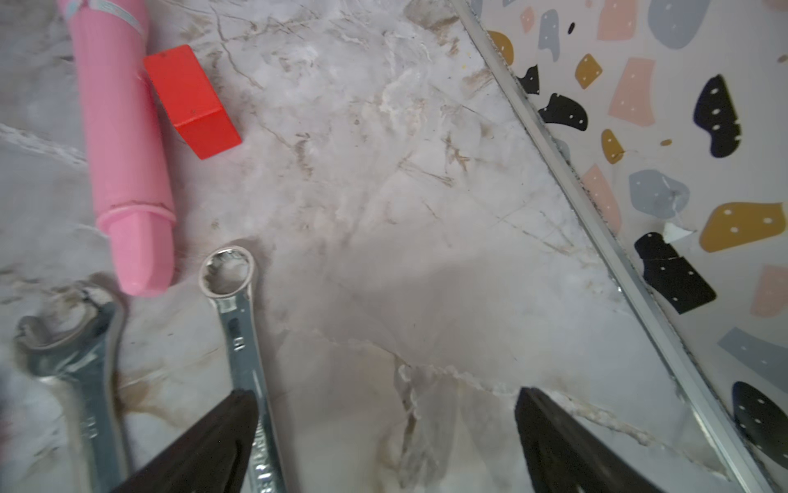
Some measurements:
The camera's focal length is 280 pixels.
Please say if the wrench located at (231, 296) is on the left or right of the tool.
For alignment with the wrench located at (231, 296), the direction of travel is left.
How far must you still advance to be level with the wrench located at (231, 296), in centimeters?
Along the gripper's pointing direction, the wrench located at (231, 296) lies ahead of the fingertips by 5.7 cm.
